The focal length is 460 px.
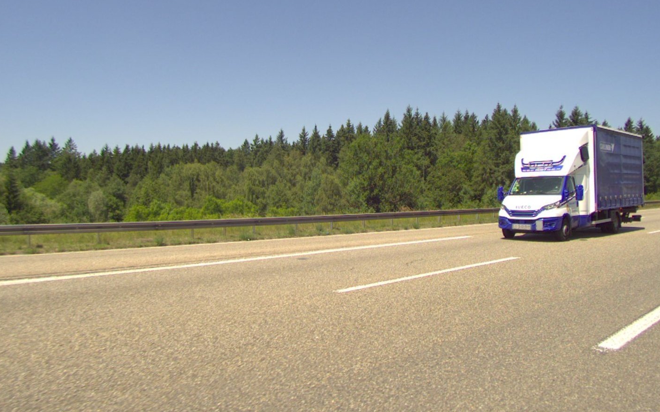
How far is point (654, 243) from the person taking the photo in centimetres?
1462

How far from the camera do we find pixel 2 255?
40.8 ft

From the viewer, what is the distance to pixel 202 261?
998 centimetres

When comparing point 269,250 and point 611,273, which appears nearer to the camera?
point 611,273

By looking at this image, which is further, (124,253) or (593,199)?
(593,199)

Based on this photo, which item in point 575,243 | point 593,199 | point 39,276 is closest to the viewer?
point 39,276

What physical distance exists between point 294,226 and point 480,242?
336 inches

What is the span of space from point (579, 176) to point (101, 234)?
16.5 meters

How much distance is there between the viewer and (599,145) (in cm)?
1688

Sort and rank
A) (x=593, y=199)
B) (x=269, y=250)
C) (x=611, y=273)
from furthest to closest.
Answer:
(x=593, y=199) > (x=269, y=250) > (x=611, y=273)

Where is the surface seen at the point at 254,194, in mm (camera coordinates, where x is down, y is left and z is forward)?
(-1878, 12754, 77031)

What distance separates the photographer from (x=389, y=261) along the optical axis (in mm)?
10259

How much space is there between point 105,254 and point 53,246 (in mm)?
3547

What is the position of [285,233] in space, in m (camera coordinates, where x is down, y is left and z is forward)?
(1.04, 1.81, 18.56)

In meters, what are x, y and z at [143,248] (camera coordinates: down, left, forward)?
(1.25, 5.66, 13.75)

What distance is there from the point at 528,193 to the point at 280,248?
8.95 meters

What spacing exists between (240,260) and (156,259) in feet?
6.48

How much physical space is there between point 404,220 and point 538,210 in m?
9.95

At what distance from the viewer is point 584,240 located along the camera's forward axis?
49.4ft

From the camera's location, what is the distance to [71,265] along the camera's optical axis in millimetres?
9239

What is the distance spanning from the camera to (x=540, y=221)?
15422 mm

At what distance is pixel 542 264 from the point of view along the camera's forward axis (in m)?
9.82

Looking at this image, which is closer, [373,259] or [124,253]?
[373,259]
